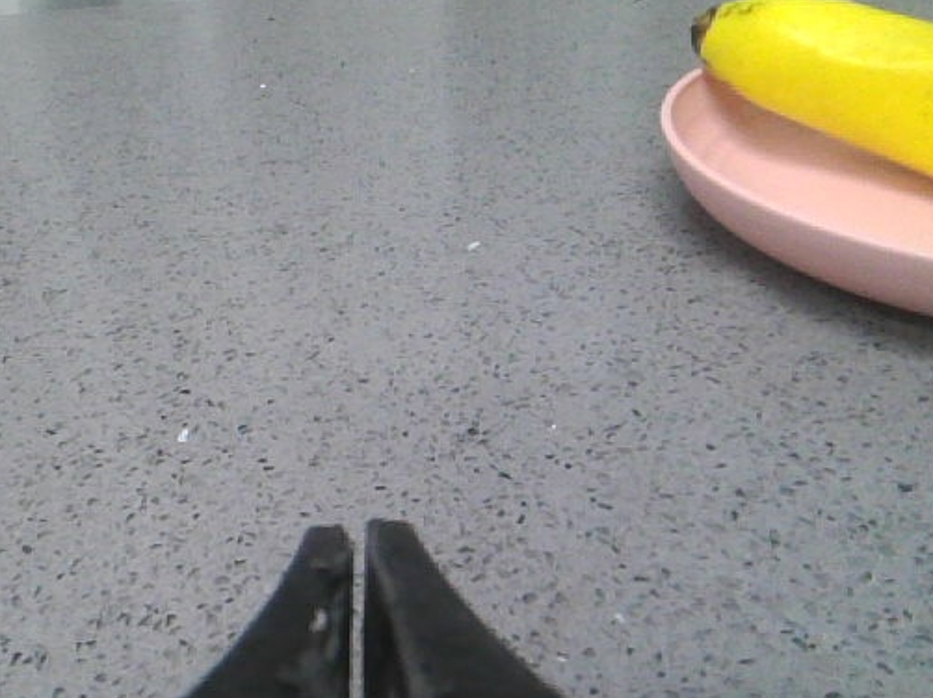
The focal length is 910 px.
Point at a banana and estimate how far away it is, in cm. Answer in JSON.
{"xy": [842, 67], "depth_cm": 28.2}
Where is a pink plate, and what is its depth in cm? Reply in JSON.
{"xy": [889, 210], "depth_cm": 28.3}
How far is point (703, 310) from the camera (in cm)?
24.9
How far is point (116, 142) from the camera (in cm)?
39.4
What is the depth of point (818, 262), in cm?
23.4
